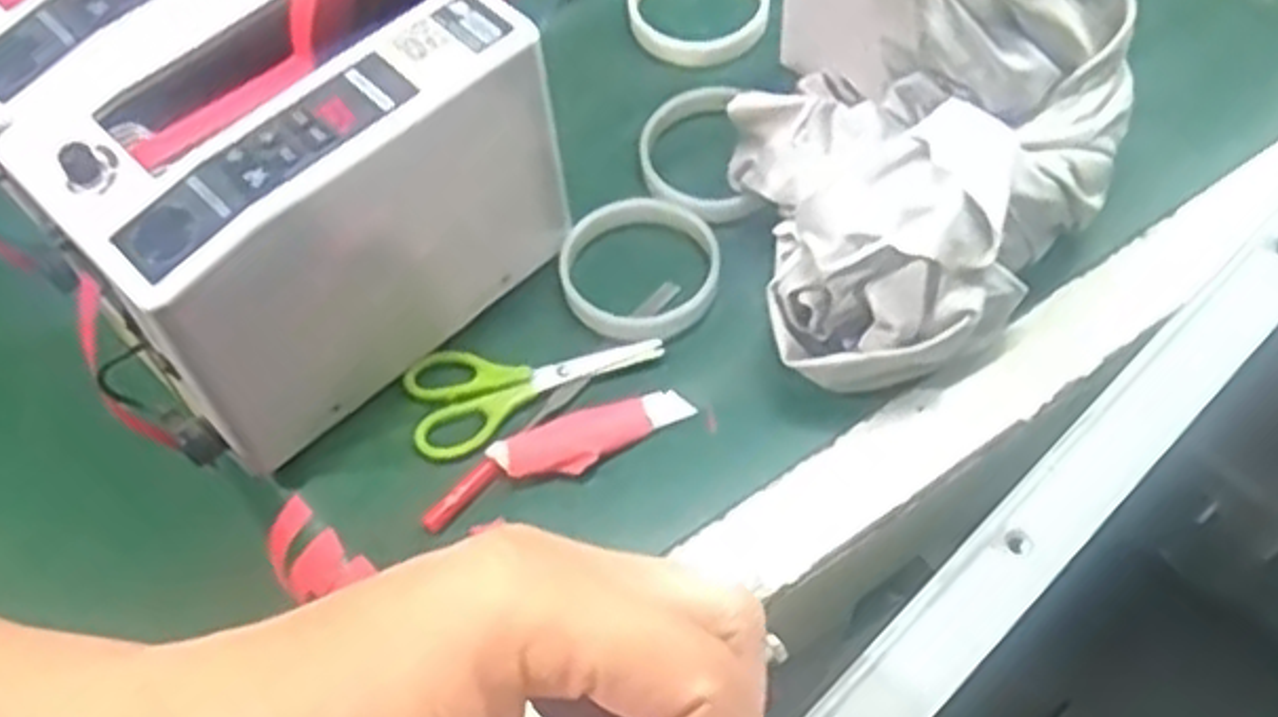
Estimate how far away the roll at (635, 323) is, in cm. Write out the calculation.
Edges: (557, 267), (721, 267)
Real size ≈ 8.7 cm
Size in pixels = 721 - 557 = 164 px
Focal length ≈ 1190 px
Depth = focal length × real size / size in pixels = 1190 × 8.7 / 164 = 63.1 cm
